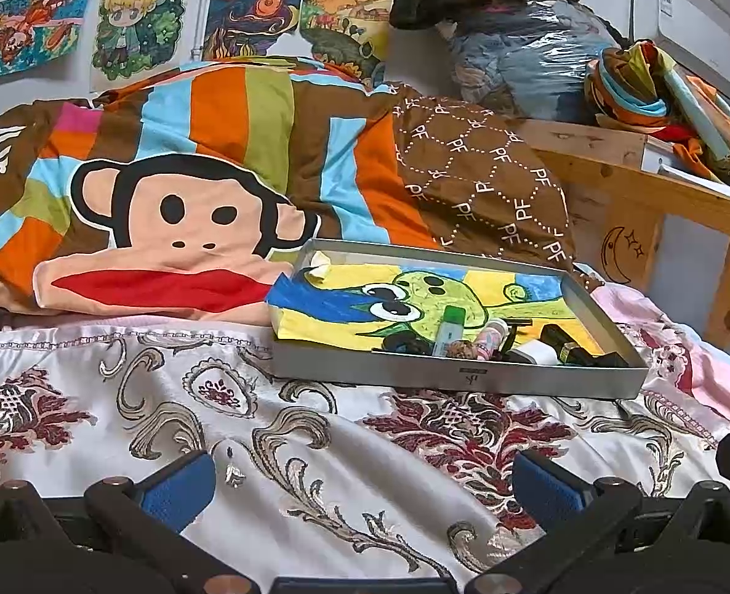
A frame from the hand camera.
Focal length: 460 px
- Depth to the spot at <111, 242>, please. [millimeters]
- ~472 mm.
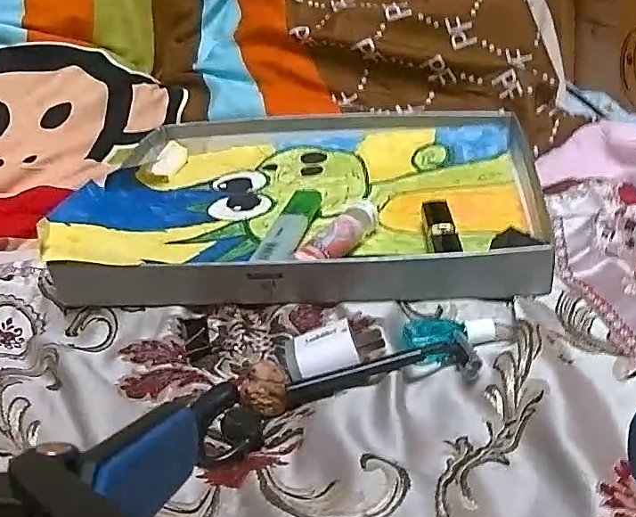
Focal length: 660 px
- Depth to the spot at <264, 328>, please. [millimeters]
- ~432 mm.
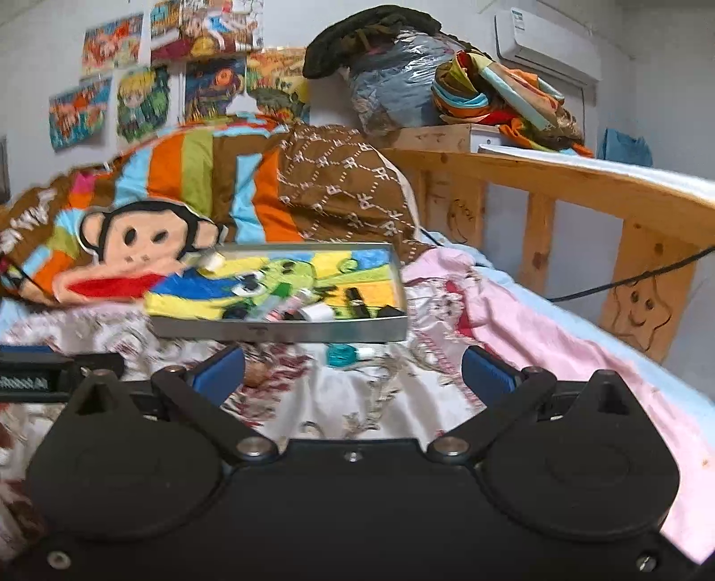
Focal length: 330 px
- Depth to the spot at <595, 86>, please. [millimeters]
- ~1531 mm.
